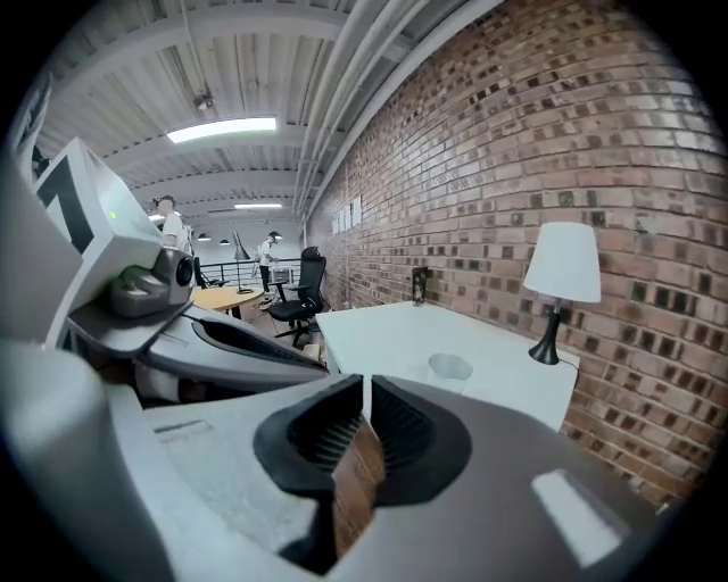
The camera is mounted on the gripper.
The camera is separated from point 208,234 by 397 cm.
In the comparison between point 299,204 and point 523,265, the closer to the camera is point 523,265.
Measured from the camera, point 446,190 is 75 cm away.
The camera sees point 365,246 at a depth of 166 cm.
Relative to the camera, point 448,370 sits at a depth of 27 cm.
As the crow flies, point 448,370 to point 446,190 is 84 cm.
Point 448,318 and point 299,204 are 488 cm apart.
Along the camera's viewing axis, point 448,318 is 70 cm out.
